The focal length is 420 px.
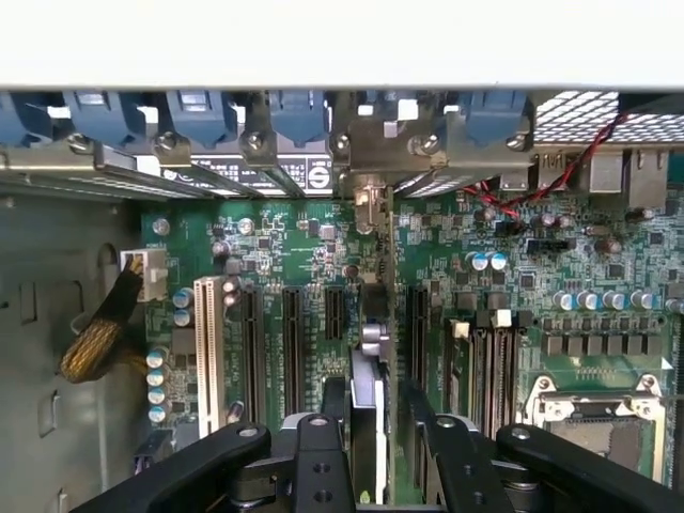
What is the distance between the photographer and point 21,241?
138 millimetres

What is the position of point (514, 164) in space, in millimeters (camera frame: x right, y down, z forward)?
(41, -23, 100)

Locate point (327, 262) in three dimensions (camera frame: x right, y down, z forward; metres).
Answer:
(-0.007, 0.000, 0.210)

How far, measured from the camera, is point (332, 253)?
209 millimetres

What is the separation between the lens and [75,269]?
16.7 cm

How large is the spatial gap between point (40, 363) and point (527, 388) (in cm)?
21.6

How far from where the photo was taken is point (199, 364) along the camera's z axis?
19.8cm

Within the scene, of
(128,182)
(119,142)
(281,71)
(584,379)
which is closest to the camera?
(281,71)

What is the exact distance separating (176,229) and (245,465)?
0.470ft

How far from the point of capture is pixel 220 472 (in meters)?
0.087

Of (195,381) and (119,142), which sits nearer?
(119,142)

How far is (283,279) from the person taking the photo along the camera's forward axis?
21.0cm

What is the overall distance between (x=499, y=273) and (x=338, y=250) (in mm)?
82

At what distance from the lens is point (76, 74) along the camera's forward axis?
0.179 feet

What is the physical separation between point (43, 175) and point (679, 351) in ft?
0.928

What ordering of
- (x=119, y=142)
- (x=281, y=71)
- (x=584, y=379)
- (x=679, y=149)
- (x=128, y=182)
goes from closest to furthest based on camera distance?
(x=281, y=71)
(x=119, y=142)
(x=128, y=182)
(x=679, y=149)
(x=584, y=379)

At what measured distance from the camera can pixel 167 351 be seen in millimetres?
210

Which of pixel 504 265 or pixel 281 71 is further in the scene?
pixel 504 265

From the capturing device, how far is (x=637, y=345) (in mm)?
212

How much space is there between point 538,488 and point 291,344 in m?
0.137

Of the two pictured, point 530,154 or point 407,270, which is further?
point 407,270

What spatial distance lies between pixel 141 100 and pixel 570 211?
7.79 inches

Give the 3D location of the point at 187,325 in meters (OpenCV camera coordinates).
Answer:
(-0.075, 0.031, 0.205)
